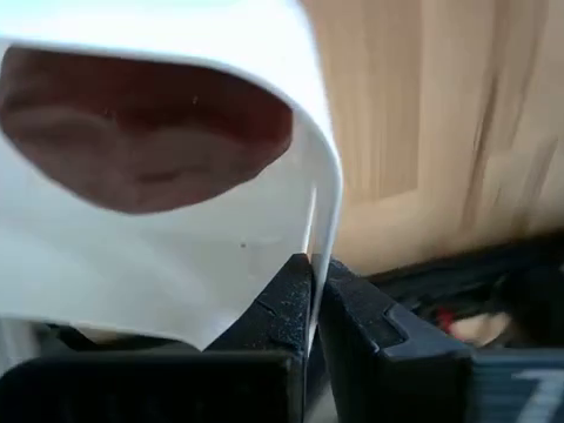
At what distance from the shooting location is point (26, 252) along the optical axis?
20.8 cm

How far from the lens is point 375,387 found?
62mm

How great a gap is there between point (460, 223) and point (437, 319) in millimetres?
86

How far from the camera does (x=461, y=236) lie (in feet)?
0.933

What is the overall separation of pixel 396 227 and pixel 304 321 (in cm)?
21.5

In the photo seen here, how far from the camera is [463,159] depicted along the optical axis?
0.234 meters

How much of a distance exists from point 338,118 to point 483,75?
77 mm

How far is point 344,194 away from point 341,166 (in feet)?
0.075

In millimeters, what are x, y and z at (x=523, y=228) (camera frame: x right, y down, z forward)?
(180, 13, 285)

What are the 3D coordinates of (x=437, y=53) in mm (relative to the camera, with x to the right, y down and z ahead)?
(76, -77, 186)

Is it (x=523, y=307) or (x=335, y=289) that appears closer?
(x=335, y=289)

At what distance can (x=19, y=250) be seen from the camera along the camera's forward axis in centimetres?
20.6

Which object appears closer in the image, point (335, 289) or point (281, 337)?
point (281, 337)

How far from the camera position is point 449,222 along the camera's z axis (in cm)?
27.2

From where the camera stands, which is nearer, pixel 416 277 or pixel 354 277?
pixel 354 277

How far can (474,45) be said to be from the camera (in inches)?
7.30

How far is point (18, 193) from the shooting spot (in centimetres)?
19.4

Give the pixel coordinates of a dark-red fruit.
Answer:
(139, 123)
